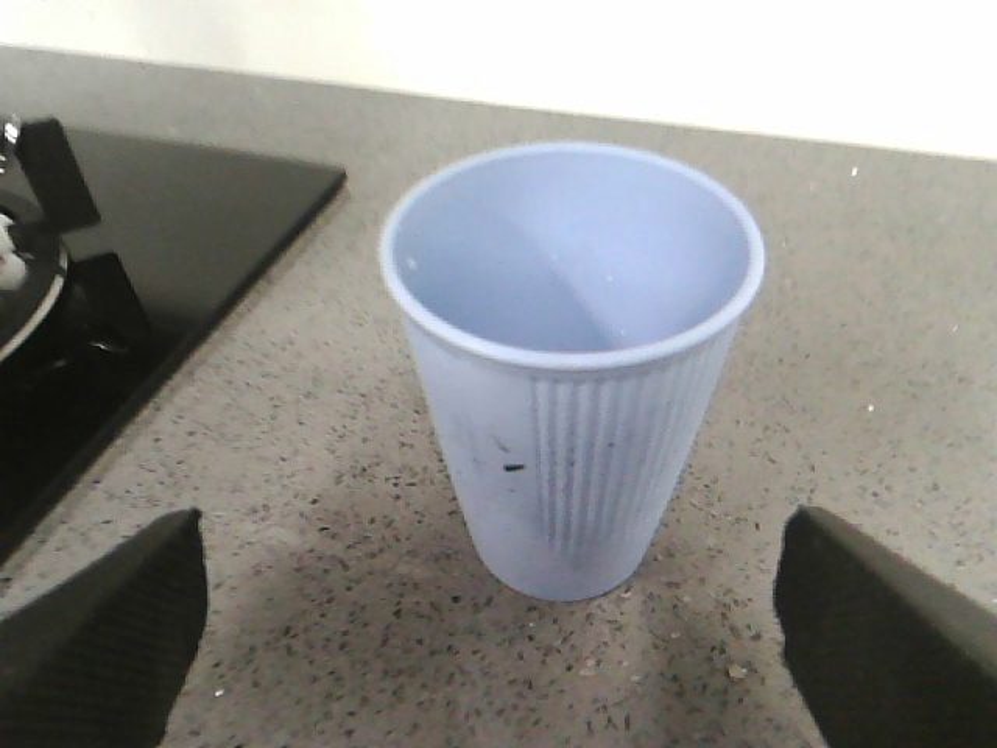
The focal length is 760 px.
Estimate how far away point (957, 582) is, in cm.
22.4
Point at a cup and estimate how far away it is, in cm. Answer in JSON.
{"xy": [572, 281], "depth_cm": 20.7}
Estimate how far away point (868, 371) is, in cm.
28.9
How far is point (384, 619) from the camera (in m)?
0.220
